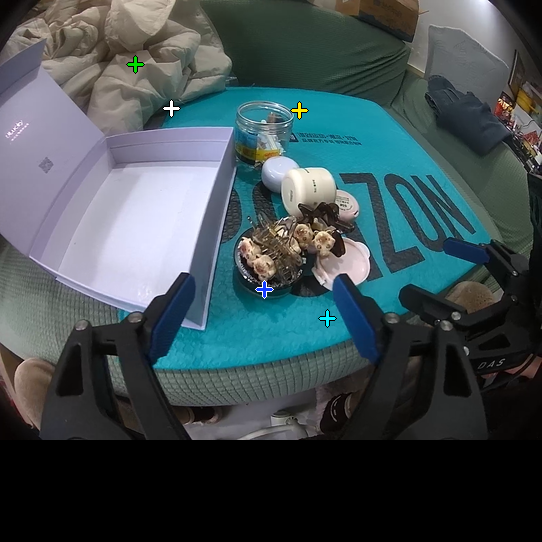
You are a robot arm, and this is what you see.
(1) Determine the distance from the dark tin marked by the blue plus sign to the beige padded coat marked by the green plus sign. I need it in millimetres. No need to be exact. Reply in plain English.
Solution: The distance separating the dark tin marked by the blue plus sign and the beige padded coat marked by the green plus sign is roughly 438 mm.
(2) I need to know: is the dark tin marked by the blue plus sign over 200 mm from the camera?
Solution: No
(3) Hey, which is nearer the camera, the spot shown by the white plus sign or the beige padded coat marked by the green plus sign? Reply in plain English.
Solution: Comparing how far the spot shown by the white plus sign and the beige padded coat marked by the green plus sign are from the camera, the nearer is the beige padded coat marked by the green plus sign.
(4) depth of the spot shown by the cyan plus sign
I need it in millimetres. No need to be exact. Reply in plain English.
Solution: The spot shown by the cyan plus sign has a depth from the camera of 171 mm.
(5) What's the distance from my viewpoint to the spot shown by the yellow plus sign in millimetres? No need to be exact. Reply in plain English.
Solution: From the viewpoint of this photo, the spot shown by the yellow plus sign is 441 mm away.
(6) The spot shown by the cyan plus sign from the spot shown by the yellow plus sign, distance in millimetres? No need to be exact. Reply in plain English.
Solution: In the real scene, the spot shown by the cyan plus sign and the spot shown by the yellow plus sign are separated by 438 mm, point to point.
